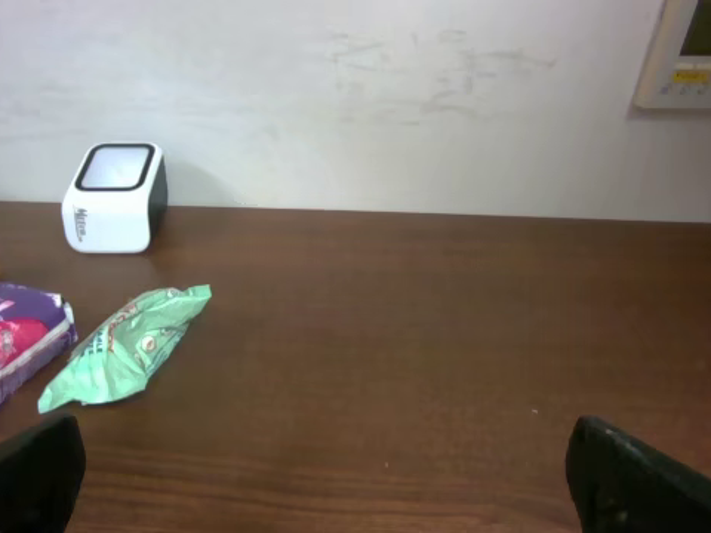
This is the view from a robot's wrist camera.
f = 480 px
3D dist the spot at pixel (416, 91) to the spot at pixel (381, 68):
4.8 cm
range to the spot at pixel (440, 184):
61.4 cm
spatial distance the spot at pixel (685, 249) to the spot at pixel (619, 492):
60.1 cm
3D distance between the spot at pixel (440, 184) and the spot at pixel (658, 129):
25.4 cm
camera-to-spot at pixel (685, 249) distance:
57.7 cm
deeper object, the spot at pixel (381, 68) vs the spot at pixel (619, 492):
the spot at pixel (381, 68)
the spot at pixel (658, 129) distance to camera:
58.3 cm
extra depth of the spot at pixel (416, 91) over the spot at pixel (403, 396):
21.0 cm
